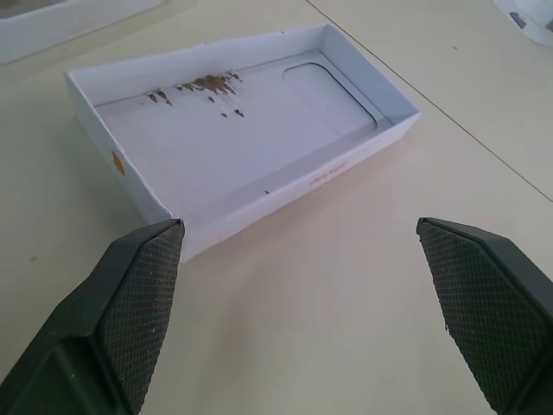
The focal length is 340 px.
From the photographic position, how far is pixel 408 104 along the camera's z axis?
0.24 meters

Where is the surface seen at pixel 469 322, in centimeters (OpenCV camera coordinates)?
(4.5, 2.6, 7.6)

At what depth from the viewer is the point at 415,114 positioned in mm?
232

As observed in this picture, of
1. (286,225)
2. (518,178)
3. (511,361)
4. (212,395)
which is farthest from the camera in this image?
(518,178)

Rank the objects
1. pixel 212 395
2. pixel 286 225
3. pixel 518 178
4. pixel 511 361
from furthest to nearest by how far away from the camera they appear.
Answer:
pixel 518 178, pixel 286 225, pixel 212 395, pixel 511 361

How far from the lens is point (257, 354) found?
138 mm

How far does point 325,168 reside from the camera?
181mm

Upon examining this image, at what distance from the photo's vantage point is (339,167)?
7.81 inches

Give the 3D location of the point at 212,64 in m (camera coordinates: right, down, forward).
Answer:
(-0.038, -0.089, 0.212)

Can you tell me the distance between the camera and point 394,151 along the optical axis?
246mm

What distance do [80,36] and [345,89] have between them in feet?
0.60

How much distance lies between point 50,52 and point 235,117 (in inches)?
4.33

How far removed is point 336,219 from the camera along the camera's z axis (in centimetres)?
19.4

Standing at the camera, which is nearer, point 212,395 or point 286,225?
point 212,395

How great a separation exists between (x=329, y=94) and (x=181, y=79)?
11.0 centimetres

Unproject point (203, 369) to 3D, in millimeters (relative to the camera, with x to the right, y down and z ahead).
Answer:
(-25, 60, 125)

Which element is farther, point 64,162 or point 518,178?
point 518,178

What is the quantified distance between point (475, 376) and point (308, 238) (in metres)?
0.11

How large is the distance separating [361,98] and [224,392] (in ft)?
0.72

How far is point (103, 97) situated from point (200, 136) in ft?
0.17

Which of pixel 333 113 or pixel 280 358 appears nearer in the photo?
pixel 280 358

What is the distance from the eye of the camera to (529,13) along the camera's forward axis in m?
0.50

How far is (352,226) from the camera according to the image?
19.4 centimetres
